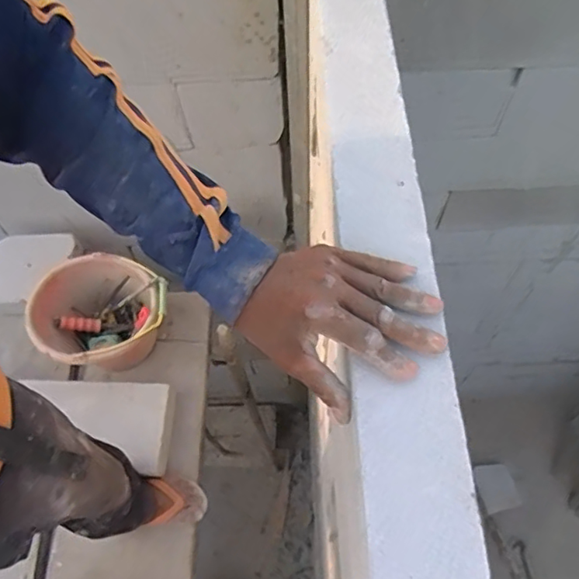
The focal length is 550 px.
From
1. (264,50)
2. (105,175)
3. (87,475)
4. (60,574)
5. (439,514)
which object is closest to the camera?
(439,514)

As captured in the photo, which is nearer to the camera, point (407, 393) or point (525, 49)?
point (407, 393)

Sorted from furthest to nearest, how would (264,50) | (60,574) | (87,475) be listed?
(60,574) → (264,50) → (87,475)

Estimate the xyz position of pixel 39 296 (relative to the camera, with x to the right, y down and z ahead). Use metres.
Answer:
(-0.606, 0.016, 1.346)

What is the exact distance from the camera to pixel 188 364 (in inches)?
56.49

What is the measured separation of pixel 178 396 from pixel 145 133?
1.071 meters

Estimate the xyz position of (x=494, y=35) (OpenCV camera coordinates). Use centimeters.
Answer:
(40.3, -49.9, 106.4)

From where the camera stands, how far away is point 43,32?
356 mm

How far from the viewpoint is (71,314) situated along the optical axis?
138.8cm

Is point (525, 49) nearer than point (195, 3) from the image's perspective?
No

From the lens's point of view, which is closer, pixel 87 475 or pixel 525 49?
pixel 87 475

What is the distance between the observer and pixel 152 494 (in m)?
1.233

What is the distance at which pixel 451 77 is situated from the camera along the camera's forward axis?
1187 mm

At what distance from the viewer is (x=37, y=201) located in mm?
1583

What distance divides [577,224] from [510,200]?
0.327 meters

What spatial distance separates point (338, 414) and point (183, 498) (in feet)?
3.132

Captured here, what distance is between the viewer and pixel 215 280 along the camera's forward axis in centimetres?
40.9

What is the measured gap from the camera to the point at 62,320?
137.1 centimetres

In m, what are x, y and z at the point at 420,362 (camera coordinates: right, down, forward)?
(0.096, 0.053, 0.398)

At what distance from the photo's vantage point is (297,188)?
1370mm

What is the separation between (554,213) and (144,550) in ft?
4.911

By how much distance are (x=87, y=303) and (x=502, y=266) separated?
4.633ft

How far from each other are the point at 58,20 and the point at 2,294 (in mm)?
1300
